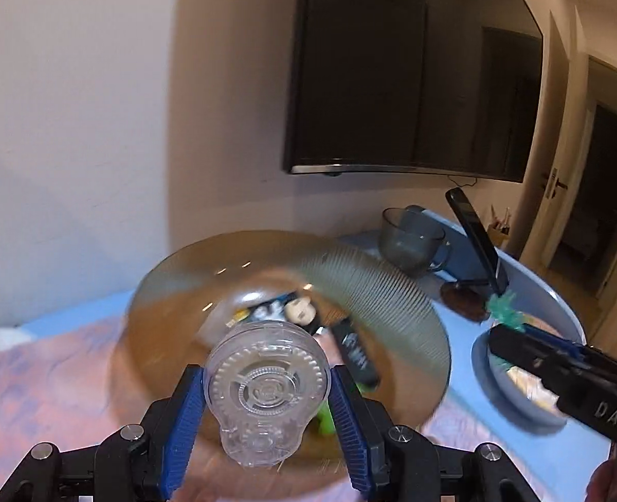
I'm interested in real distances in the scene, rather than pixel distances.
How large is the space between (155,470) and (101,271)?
32.6cm

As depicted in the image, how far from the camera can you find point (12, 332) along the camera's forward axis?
0.21m

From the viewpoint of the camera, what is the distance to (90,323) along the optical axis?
0.850 feet

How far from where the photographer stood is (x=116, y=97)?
0.24m

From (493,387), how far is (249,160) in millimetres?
401

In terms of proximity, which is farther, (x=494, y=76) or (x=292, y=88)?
(x=494, y=76)

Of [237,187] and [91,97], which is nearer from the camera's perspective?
[91,97]

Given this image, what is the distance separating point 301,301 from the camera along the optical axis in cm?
30.8

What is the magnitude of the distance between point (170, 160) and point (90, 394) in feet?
0.82

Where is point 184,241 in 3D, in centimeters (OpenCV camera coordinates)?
(-15.1, -1.4, 37.0)

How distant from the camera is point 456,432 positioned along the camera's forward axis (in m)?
0.23

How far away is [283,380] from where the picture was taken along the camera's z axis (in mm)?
114

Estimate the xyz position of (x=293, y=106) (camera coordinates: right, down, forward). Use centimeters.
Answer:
(-1.0, -13.3, 26.9)

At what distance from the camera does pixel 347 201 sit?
1.744 ft

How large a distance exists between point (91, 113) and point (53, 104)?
43 mm

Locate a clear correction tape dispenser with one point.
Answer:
[265,391]

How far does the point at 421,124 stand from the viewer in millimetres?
388

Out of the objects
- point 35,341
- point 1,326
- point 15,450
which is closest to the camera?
point 15,450
